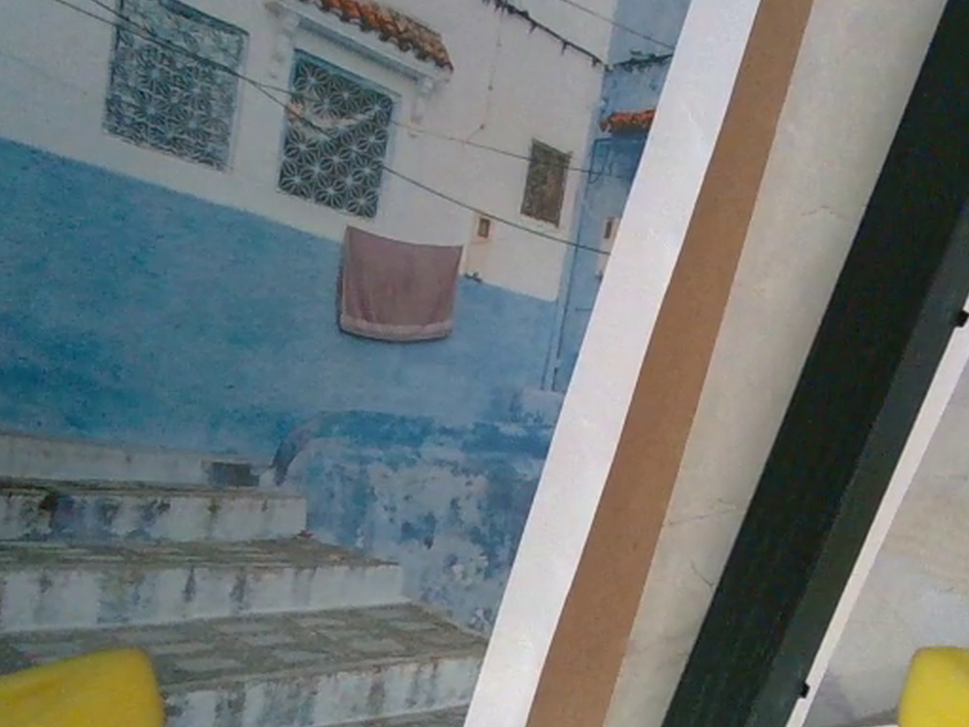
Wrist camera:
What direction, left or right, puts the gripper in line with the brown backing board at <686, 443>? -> I'm going with right.
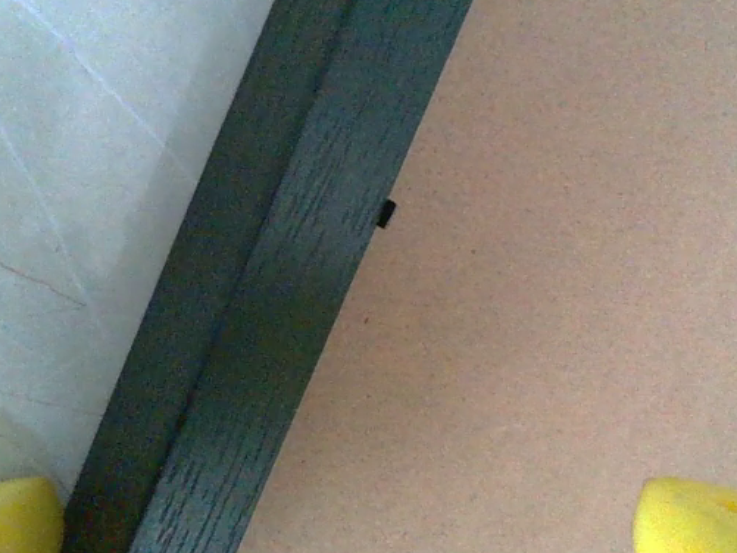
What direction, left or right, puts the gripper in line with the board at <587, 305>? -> I'm going with right.
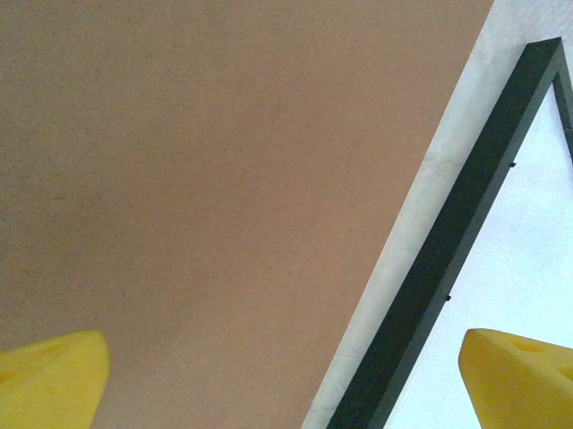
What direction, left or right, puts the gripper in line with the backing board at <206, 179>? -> I'm going with left.
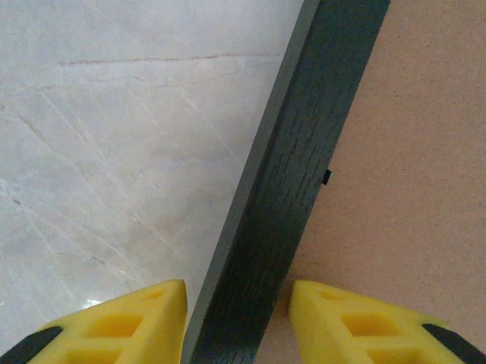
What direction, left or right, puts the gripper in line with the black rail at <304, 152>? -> I'm going with right.
